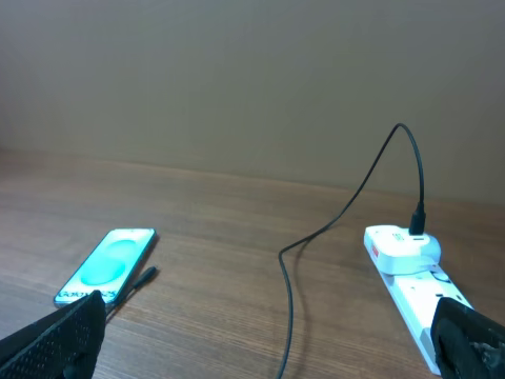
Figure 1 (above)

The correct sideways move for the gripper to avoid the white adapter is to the left.
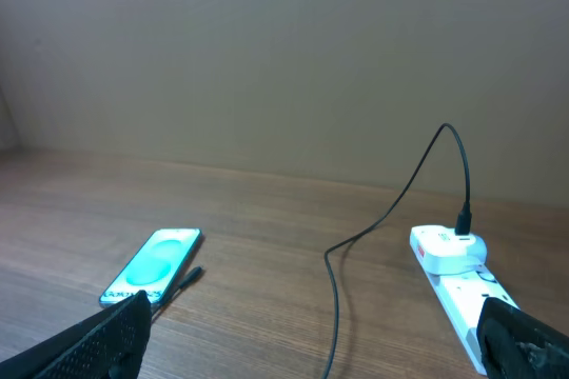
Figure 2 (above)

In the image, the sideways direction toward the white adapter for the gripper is right.
